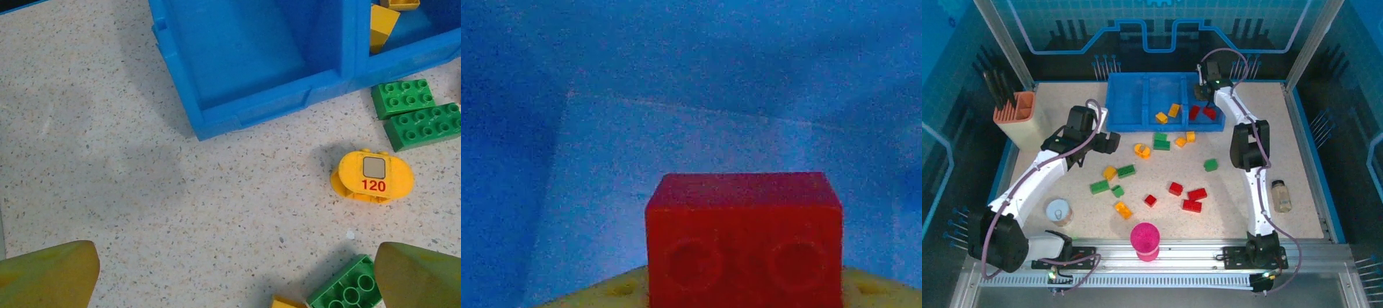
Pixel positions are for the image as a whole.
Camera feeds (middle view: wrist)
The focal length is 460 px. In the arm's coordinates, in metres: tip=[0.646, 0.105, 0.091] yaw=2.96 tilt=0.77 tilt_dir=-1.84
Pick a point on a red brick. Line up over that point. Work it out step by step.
Red brick: at (745, 285)
Spot straight below the gripper: (745, 290)
Error right in the image: about -0.001 m
Error up in the image: about 0.002 m
Image right, in the arm's axes = (cos(yaw), sin(yaw)) = (cos(2.96), sin(2.96)) = (-0.984, 0.181)
Image up, in the arm's axes = (-sin(yaw), cos(yaw)) = (-0.181, -0.984)
Move = error right * image right + error up * image up = -0.001 * (-0.984, 0.181) + 0.002 * (-0.181, -0.984) = (0.001, -0.002) m
Goal = tip + move = (0.646, 0.105) + (0.001, -0.002) = (0.647, 0.103) m
Distance to move = sqrt(0.001^2 + (-0.002)^2) = 0.002 m
Lined up before the move (within 0.02 m)? 0.002 < 0.02, so yes
